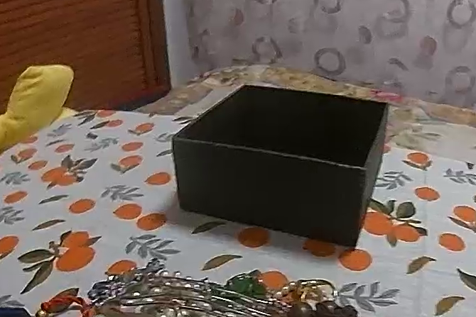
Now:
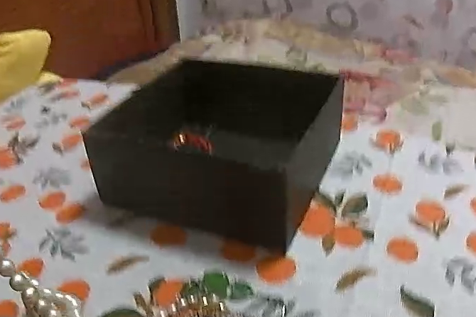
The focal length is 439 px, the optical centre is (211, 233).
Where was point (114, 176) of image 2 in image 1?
[201, 182]
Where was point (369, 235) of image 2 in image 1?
[422, 232]
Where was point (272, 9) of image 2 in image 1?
[261, 55]
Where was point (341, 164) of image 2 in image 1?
[385, 179]
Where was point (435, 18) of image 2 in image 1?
[420, 59]
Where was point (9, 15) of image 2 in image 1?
[21, 53]
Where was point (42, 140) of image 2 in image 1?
[99, 160]
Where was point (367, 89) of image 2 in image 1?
hidden
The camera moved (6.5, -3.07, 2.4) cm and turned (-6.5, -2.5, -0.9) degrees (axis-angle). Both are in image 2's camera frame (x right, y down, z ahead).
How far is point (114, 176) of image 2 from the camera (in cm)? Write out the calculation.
Same point in image 1: (201, 182)
Lens distortion: small
Without the rotation = (201, 182) rotated by (6.5, 2.5, 0.9) degrees = (221, 131)
Shift in x = 221 - 114 = 107 px
Pixels from centre = 221 - 211 = 10 px
Depth = (focal length * move right - pixels from centre * move ahead) / shift = (439 * 6.5 - 10 * 2.4) / 107 = (2853.5 - 24) / 107 = 2829.5 / 107 = 26.4 cm
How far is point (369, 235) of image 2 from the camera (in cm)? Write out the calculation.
Same point in image 1: (422, 232)
Lens distortion: too large to triangulate
Depth ~ 24.3 cm
